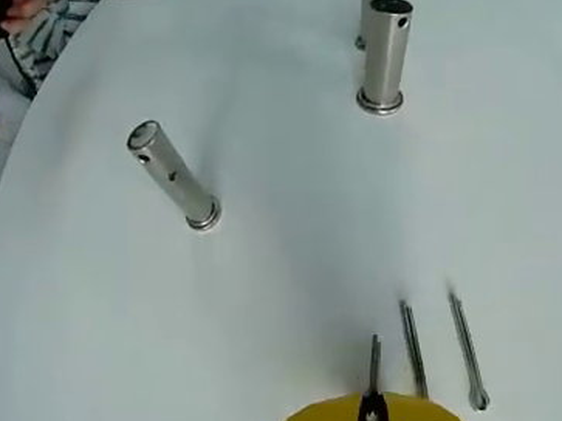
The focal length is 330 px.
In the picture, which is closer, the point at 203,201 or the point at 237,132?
the point at 203,201

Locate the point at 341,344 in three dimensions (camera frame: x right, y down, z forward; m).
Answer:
(0.023, 0.054, 0.123)

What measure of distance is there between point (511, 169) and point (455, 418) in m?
0.134

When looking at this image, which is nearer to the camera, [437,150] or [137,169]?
[437,150]

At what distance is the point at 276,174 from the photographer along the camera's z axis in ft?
0.540

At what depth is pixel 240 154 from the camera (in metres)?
0.175

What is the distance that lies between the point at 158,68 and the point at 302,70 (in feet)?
0.396

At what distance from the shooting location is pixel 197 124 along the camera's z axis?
0.193 meters

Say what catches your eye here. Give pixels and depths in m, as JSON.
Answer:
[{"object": "bench", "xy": [150, 381], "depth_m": 0.130}, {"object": "cotter pin", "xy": [375, 364], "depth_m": 0.116}]

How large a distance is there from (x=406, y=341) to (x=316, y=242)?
0.058 meters

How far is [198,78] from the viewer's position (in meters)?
0.215

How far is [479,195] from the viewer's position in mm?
140

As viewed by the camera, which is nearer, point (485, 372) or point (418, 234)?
point (485, 372)

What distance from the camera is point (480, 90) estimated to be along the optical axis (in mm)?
171

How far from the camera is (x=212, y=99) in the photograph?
0.200m

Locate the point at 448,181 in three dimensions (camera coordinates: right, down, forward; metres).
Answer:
(0.081, -0.016, 0.146)

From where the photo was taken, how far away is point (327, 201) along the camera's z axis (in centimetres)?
15.2

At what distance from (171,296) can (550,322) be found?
0.179m
